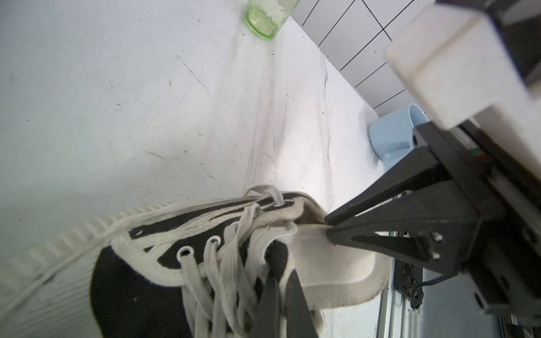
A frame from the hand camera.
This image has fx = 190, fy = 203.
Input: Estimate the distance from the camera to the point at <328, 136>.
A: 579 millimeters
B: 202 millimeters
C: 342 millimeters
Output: C
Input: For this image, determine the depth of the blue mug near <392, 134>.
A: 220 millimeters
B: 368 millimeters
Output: B
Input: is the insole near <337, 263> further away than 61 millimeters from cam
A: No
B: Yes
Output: B
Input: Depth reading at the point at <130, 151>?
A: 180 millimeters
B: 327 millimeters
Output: A
